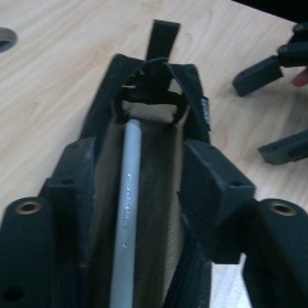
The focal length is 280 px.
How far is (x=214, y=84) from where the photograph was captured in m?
0.288

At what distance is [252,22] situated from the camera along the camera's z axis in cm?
36.2

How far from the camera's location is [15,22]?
0.993 ft

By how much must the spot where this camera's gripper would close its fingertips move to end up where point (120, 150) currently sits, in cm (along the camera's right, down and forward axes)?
(-2.0, -1.0, 10.9)

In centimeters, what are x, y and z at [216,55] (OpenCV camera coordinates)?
(6.6, -10.6, 31.4)

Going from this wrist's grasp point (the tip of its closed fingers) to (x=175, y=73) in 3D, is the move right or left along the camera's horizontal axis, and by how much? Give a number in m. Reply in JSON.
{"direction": "right", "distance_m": 0.021}

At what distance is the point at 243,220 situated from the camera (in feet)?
0.261

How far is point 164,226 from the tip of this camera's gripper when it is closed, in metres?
0.092

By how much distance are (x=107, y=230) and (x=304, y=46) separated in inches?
8.50

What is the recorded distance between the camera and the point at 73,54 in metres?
0.284

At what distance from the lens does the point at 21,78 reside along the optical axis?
0.254 meters

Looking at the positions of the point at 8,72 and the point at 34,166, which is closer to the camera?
the point at 34,166

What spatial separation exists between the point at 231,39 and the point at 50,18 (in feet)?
0.698

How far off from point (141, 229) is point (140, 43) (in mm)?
212

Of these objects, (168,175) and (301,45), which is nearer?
(168,175)

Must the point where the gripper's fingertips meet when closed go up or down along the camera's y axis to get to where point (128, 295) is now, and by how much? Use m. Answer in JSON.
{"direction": "down", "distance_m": 0.072}

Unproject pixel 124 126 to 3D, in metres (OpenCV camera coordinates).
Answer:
(-0.025, -0.023, 0.235)

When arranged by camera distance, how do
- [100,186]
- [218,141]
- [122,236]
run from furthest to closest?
[218,141], [100,186], [122,236]

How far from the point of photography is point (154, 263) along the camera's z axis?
179 millimetres

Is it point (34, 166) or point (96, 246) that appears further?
point (34, 166)

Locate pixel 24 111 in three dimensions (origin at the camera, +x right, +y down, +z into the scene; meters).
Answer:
(-0.114, -0.038, 0.233)

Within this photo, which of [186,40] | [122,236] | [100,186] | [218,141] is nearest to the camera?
[122,236]

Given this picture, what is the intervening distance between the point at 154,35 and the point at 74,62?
11.8 centimetres

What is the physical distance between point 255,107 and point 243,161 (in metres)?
0.067

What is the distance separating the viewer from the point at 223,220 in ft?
0.258

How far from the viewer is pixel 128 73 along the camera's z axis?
18.0 cm

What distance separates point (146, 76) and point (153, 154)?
6.1cm
